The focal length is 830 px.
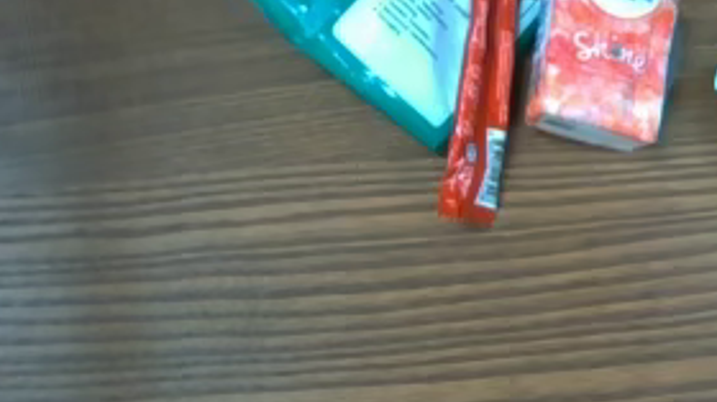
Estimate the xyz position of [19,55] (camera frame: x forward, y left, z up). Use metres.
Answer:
(0.366, 0.133, 0.058)

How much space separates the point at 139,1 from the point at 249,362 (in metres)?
0.157

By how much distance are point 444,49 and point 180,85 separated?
110mm

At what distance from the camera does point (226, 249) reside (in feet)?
1.149

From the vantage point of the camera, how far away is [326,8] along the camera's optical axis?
352 millimetres

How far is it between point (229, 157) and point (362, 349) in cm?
9.6

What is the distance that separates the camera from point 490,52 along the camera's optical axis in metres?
0.343

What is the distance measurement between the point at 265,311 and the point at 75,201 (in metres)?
0.086

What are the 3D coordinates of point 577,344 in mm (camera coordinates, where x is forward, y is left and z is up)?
(342, -93, -61)

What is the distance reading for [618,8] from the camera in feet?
1.103

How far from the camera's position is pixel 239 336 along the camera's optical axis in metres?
0.344

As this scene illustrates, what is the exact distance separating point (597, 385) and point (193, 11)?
23.2 centimetres

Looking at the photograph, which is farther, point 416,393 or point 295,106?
point 295,106

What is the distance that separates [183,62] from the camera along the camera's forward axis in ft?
1.198

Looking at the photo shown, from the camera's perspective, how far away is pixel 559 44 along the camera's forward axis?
335 mm

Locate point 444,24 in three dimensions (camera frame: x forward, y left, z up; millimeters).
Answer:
(352, -37, 74)

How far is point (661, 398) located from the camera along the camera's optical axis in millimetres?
337

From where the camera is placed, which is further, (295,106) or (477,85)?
(295,106)

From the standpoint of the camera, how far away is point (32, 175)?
0.356m

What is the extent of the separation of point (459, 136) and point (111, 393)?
16.8 centimetres
